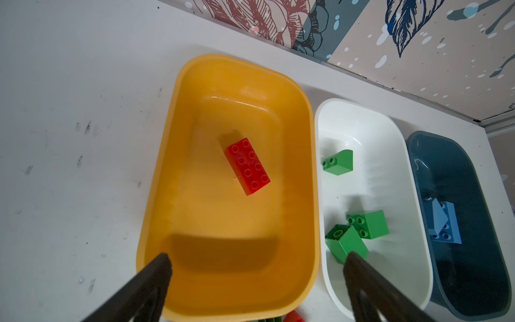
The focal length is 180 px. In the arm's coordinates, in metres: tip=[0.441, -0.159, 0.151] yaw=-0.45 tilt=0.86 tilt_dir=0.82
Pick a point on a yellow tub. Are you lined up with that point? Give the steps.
Yellow tub: at (240, 244)
Where the gripper would land if lowered vertically: (217, 241)
Offset right in the picture ≈ 0.027 m
Offset up in the picture ≈ -0.004 m
Picture right, in the arm's axes = (cos(yaw), sin(yaw)) = (cos(-0.45), sin(-0.45)) = (0.900, -0.435)
Picture up, in the arm's axes = (-sin(yaw), cos(yaw)) = (0.435, 0.900)
Move = offset right · picture right + offset up · picture up = 0.027 · (0.900, -0.435) + (-0.004) · (0.435, 0.900) = (0.023, -0.015) m
Goal = tip + move = (0.441, -0.159) + (0.023, -0.015) = (0.464, -0.174) m
Length of the move = √(0.023² + (-0.015)²) = 0.027 m
Lined up (within 0.02 m)? 0.027 ≥ 0.02, so no
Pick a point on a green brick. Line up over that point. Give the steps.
Green brick: at (344, 242)
Where the gripper would land if lowered vertically: (217, 241)
Offset right in the picture ≈ 0.156 m
Offset up in the picture ≈ -0.003 m
Picture right, in the arm's axes = (cos(yaw), sin(yaw)) = (cos(-0.45), sin(-0.45)) = (0.900, -0.435)
Picture up, in the arm's axes = (-sin(yaw), cos(yaw)) = (0.435, 0.900)
Move = offset right · picture right + offset up · picture up = 0.156 · (0.900, -0.435) + (-0.003) · (0.435, 0.900) = (0.139, -0.071) m
Goal = tip + move = (0.441, -0.159) + (0.139, -0.071) = (0.580, -0.230) m
Length of the move = √(0.139² + (-0.071)²) = 0.156 m
Lined up before moving (within 0.02 m)? 0.156 ≥ 0.02, so no
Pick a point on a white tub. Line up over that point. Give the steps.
White tub: at (378, 186)
Where the gripper would land if lowered vertically: (217, 241)
Offset right in the picture ≈ 0.256 m
Offset up in the picture ≈ 0.073 m
Picture right, in the arm's axes = (cos(yaw), sin(yaw)) = (cos(-0.45), sin(-0.45)) = (0.900, -0.435)
Picture up, in the arm's axes = (-sin(yaw), cos(yaw)) = (0.435, 0.900)
Move = offset right · picture right + offset up · picture up = 0.256 · (0.900, -0.435) + 0.073 · (0.435, 0.900) = (0.262, -0.046) m
Goal = tip + move = (0.441, -0.159) + (0.262, -0.046) = (0.703, -0.205) m
Length of the move = √(0.262² + (-0.046)²) = 0.266 m
Lined up before moving (within 0.02 m)? 0.266 ≥ 0.02, so no
